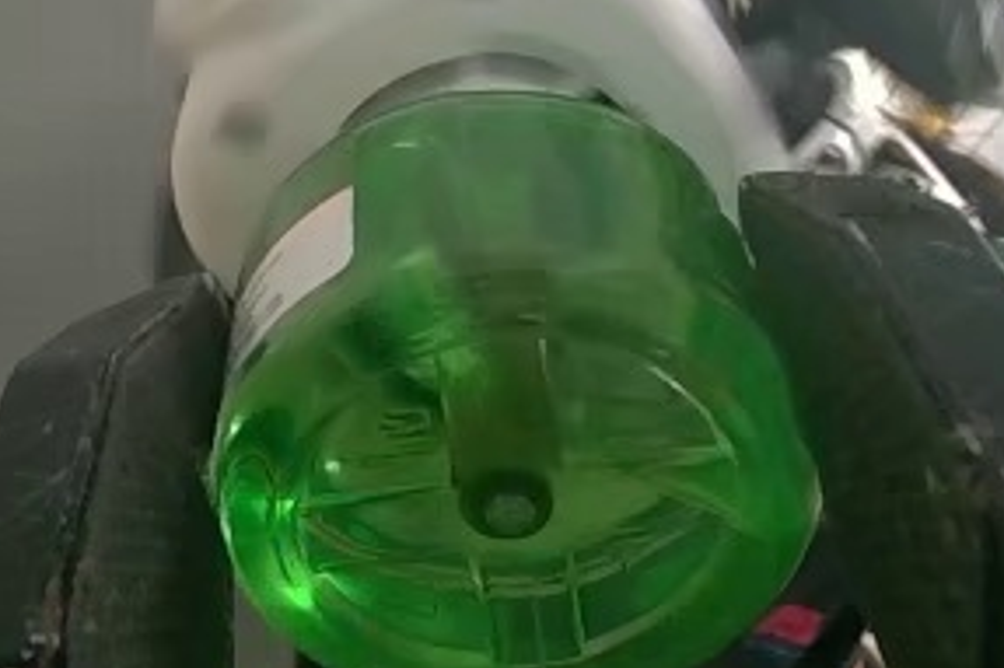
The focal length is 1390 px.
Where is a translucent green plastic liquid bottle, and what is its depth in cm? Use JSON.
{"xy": [512, 403], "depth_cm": 9.6}
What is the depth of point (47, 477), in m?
0.076
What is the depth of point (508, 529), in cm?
9.9
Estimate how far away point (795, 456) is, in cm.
9.7
